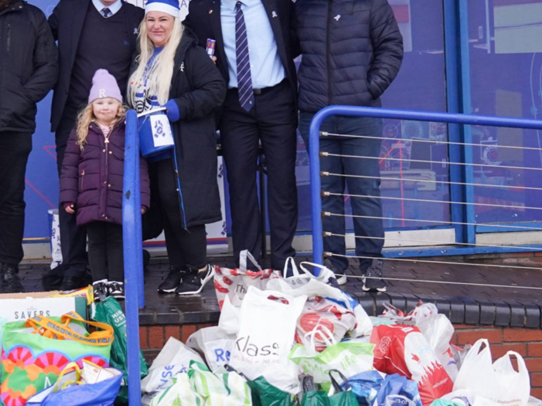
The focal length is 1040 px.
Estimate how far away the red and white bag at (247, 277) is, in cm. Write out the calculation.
Opposite edges: (220, 305), (278, 271)
Real size ≈ 33.6 cm
Size in pixels = √((278 − 220)² + (305 − 271)²) = 67 px
Distance from the camera = focal length × real size / size in pixels = 1040 × 33.6 / 67 = 521.6 cm
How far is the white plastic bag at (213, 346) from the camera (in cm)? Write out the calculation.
Opposite edges: (196, 330), (227, 363)
Real size ≈ 20.9 cm
Size in pixels = √((227 − 196)² + (363 − 330)²) = 45 px
Distance from the camera = focal length × real size / size in pixels = 1040 × 20.9 / 45 = 483.0 cm
